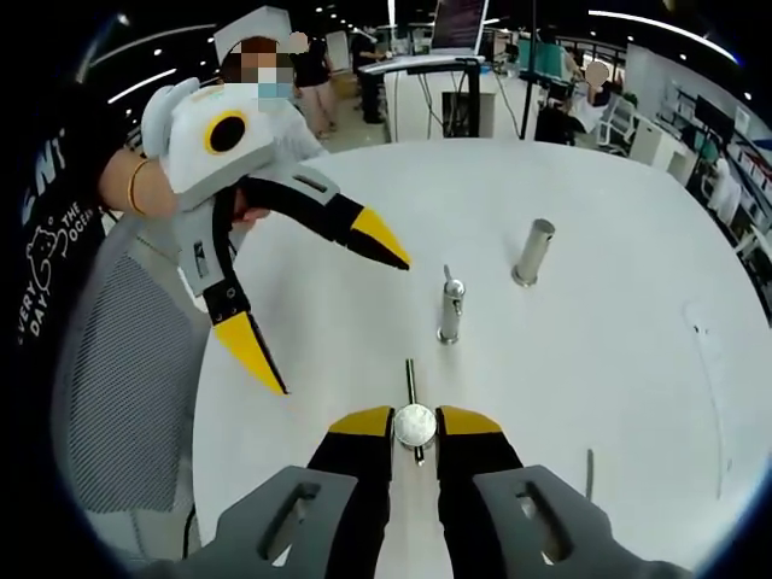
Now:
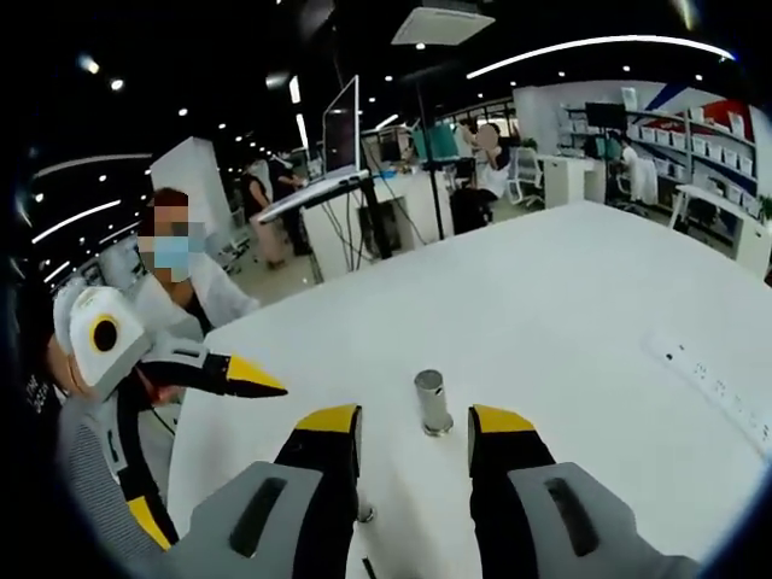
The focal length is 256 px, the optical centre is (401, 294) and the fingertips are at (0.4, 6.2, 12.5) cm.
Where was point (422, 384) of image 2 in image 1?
[537, 227]
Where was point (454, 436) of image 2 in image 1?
[535, 292]
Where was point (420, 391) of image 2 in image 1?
[533, 231]
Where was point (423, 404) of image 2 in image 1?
[527, 247]
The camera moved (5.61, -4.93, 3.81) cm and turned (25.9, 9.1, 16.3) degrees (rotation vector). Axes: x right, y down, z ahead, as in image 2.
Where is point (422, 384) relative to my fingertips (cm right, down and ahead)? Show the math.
Same point in image 1: (537, 227)
Lens distortion: too large to triangulate
Estimated depth: about 15.9 cm
Right of the camera: about 1.4 cm
Down from the camera: about 5.8 cm
Offset = (right, down, depth) - fingertips = (1.4, 5.8, 15.9) - (0.4, 6.2, 12.5) = (1.0, -0.4, 3.4) cm
Between the fingers? no
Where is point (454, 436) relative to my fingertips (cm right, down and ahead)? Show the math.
Same point in image 1: (535, 292)
Lens distortion: too large to triangulate
Estimated depth: about 18.2 cm
Right of the camera: about 4.3 cm
Down from the camera: about 11.4 cm
Offset = (right, down, depth) - fingertips = (4.3, 11.4, 18.2) - (0.4, 6.2, 12.5) = (3.9, 5.2, 5.7) cm
Between the fingers? no
